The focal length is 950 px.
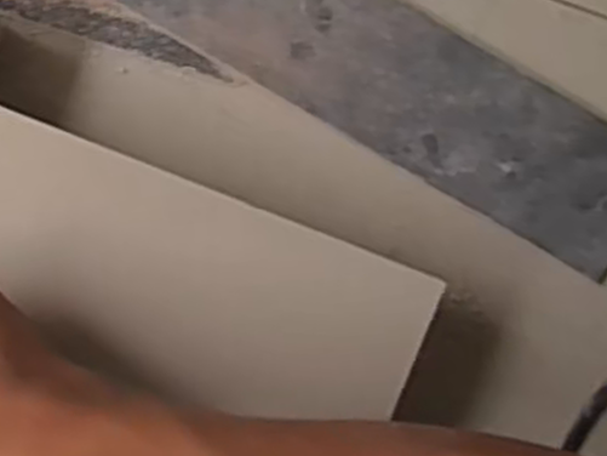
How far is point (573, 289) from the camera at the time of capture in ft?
1.766

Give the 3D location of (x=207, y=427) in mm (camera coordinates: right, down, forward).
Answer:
(-33, 67, 326)

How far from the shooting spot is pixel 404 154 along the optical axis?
51.6cm

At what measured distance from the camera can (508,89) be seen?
51.3cm

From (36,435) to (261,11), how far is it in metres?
0.268

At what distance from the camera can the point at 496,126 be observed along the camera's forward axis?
516mm

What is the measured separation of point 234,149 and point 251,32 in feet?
0.208

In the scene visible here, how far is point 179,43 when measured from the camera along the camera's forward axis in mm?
500

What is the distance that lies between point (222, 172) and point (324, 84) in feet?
0.235

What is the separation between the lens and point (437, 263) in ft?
1.763

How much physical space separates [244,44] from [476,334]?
0.202m

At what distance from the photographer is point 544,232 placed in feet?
1.719

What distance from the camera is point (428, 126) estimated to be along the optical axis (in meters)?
0.513

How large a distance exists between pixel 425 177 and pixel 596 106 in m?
0.098

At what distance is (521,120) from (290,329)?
173 millimetres

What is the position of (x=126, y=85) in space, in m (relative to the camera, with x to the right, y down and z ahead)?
(-0.095, -0.077, 0.500)

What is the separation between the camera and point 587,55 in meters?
0.520

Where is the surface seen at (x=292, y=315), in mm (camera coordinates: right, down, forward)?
(-6, 40, 447)
